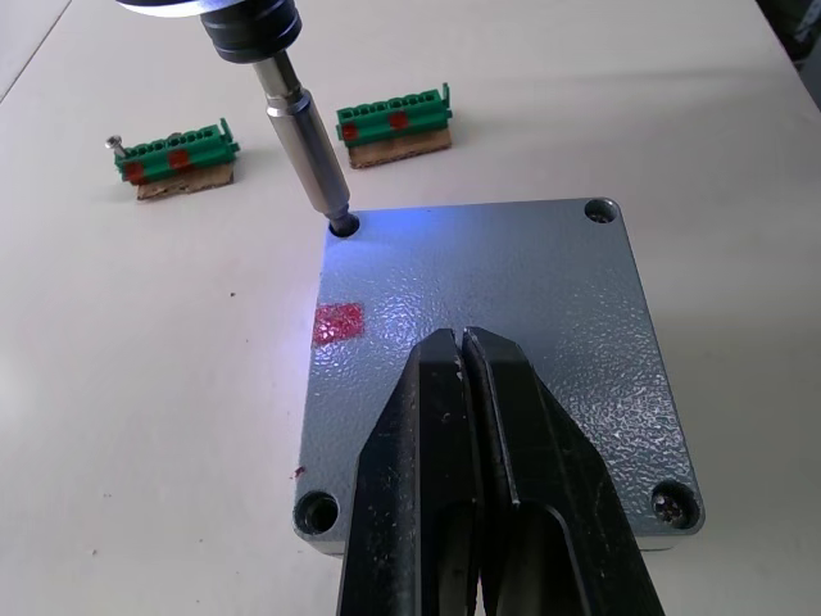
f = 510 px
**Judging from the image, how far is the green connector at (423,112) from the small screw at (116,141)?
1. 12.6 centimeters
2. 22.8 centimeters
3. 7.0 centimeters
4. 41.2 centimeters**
1. 12.6 centimeters

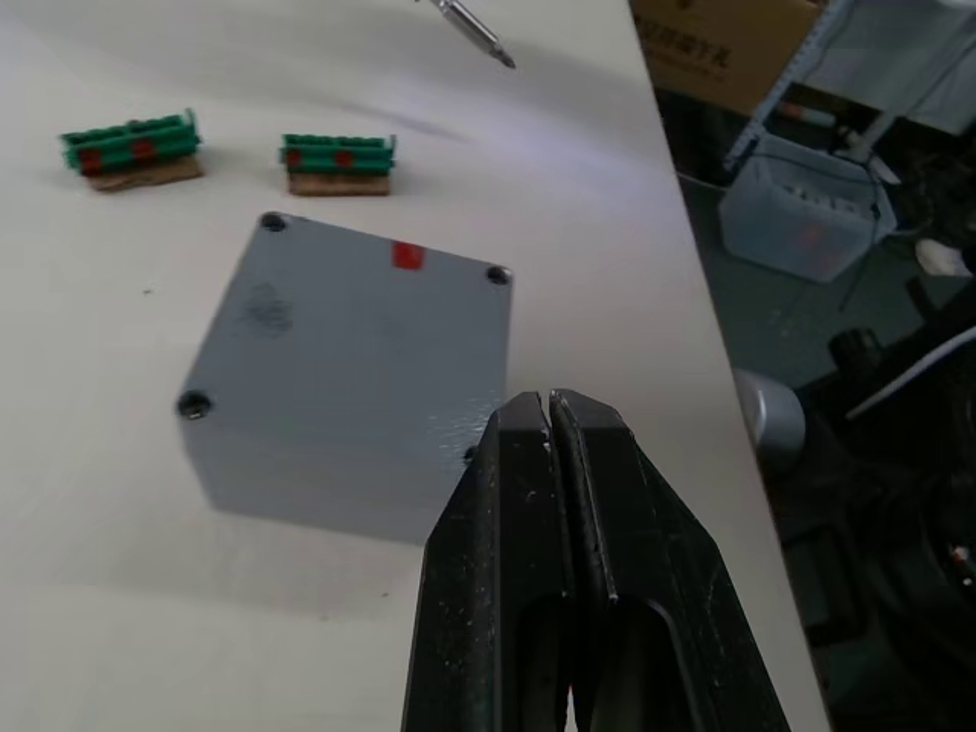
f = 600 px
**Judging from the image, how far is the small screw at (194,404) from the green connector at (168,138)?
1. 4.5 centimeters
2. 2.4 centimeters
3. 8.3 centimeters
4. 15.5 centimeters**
4. 15.5 centimeters

